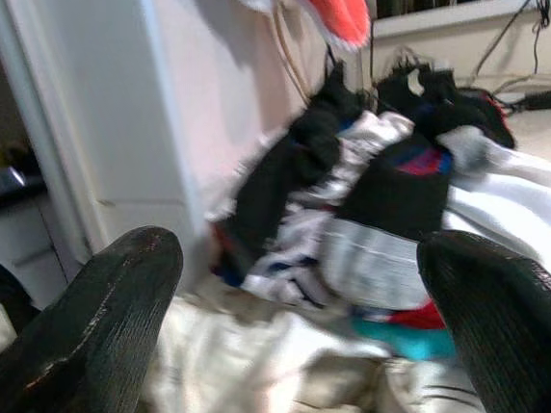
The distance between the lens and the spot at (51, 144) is 456 mm.
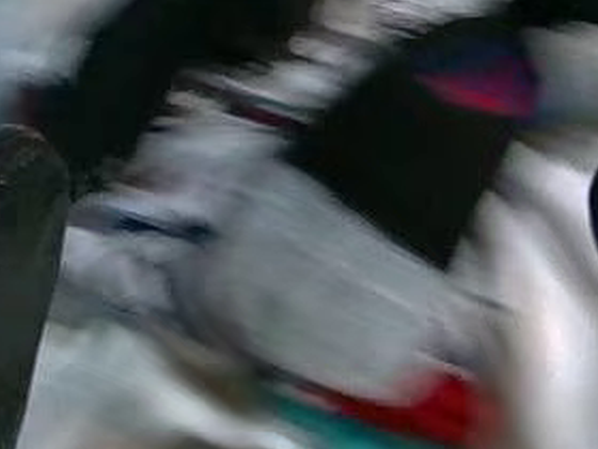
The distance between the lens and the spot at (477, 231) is 220 mm.
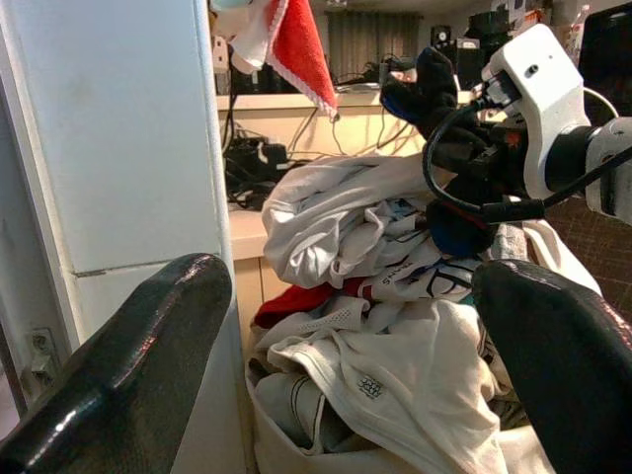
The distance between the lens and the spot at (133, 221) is 330 mm.
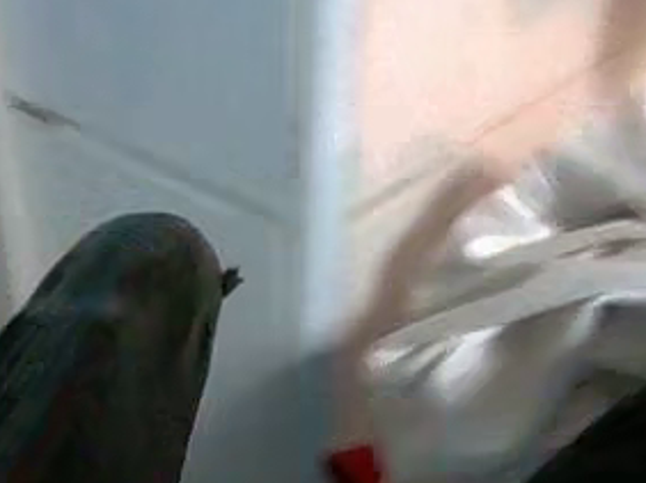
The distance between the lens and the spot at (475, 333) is 217 mm.
